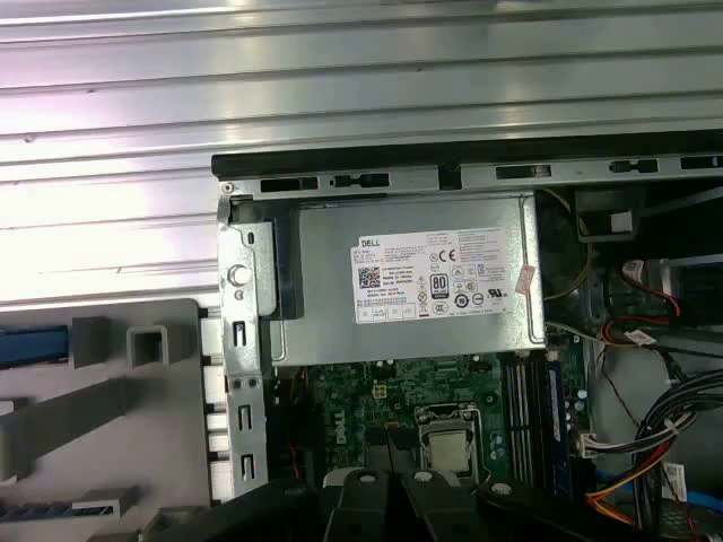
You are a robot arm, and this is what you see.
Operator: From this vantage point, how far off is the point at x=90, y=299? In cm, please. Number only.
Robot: 37.1
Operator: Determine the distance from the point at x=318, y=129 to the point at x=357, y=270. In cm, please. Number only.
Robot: 20.3
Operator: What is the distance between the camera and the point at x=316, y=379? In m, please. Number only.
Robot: 0.358
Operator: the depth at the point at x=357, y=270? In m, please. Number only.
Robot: 0.220
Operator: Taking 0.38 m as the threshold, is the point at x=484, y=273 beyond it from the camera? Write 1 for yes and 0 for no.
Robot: 0
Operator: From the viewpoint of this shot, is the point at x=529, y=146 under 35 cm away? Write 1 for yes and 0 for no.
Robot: 1
